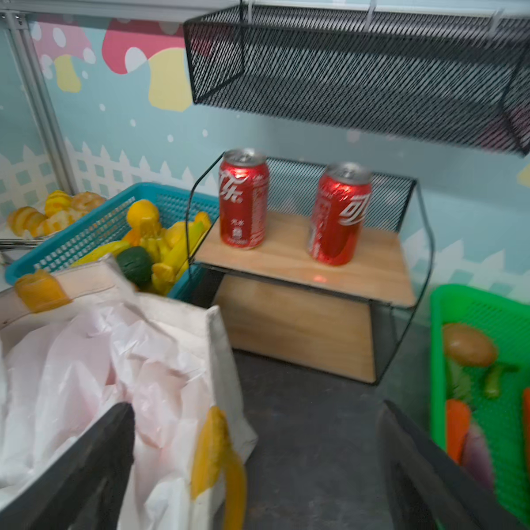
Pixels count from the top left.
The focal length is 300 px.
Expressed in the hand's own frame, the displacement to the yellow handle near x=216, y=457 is 0.021 m left, 0.088 m down and 0.042 m forward.
